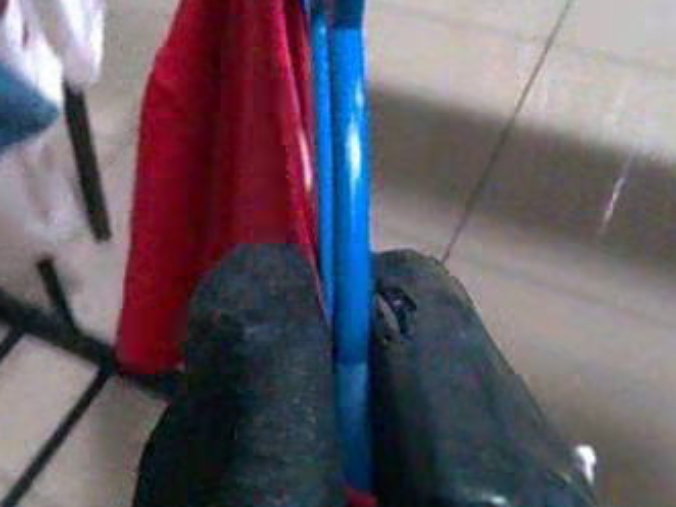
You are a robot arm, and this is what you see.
The camera sees the spot at pixel (368, 381) at a depth of 0.07 m.
Comparing how far the spot at pixel (476, 225) and the spot at pixel (342, 3) are from the camera, the nearer is the spot at pixel (342, 3).
The camera's distance to the spot at pixel (295, 252) comes out to 0.08 m.
The distance between the lens and the spot at pixel (378, 424) is 0.07 m.
Out of the spot at pixel (225, 295) and the spot at pixel (595, 256), closest to the camera is the spot at pixel (225, 295).
Measured in 3D, the distance from the spot at pixel (225, 295) to the spot at pixel (595, 256) is 1.02 m.
